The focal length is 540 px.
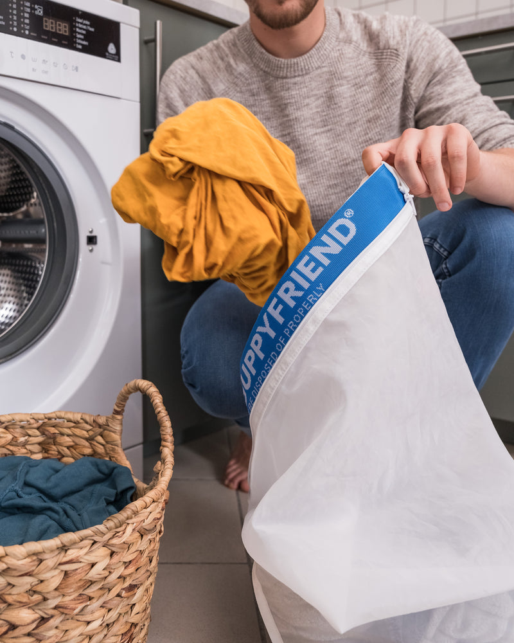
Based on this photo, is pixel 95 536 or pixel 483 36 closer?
pixel 95 536

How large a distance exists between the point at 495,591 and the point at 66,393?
66 cm

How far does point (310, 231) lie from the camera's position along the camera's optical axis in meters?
0.70

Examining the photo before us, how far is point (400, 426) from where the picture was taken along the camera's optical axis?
526mm

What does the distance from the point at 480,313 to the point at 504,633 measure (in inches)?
16.0

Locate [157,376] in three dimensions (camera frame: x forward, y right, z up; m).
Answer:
(1.07, -0.20, -0.11)

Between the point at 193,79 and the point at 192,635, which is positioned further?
the point at 193,79

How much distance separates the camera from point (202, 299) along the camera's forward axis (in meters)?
0.95

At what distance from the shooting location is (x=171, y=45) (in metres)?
1.00

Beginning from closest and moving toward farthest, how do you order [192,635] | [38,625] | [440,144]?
1. [38,625]
2. [440,144]
3. [192,635]

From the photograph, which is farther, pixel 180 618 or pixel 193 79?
pixel 193 79

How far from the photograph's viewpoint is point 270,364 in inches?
21.7

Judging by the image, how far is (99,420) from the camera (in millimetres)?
736

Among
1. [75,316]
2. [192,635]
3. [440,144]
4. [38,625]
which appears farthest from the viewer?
[75,316]

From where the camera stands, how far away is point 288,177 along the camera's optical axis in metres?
0.65

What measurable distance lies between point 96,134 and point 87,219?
0.14 metres

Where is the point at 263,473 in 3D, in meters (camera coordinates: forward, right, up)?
(0.59, 0.01, -0.17)

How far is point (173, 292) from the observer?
3.52ft

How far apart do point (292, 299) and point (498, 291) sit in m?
0.36

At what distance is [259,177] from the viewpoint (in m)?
0.62

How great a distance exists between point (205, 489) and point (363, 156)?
0.73 meters

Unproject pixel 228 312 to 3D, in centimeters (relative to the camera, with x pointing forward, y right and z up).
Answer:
(90, -5, 2)

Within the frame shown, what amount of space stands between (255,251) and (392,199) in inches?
6.7
